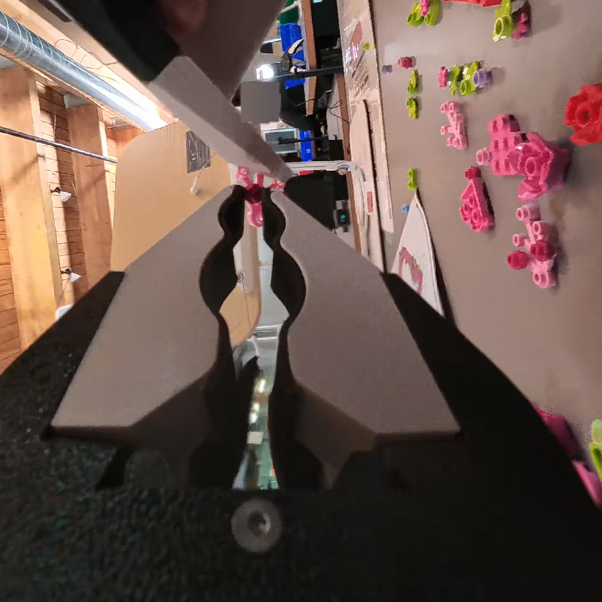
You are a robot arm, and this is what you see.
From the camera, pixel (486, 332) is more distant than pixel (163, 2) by 13 cm.
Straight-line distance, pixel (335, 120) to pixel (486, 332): 179 cm.
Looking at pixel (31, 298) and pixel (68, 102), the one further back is pixel (68, 102).
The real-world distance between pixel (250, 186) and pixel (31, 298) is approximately 403 cm.
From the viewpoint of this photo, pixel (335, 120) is 180 cm away.
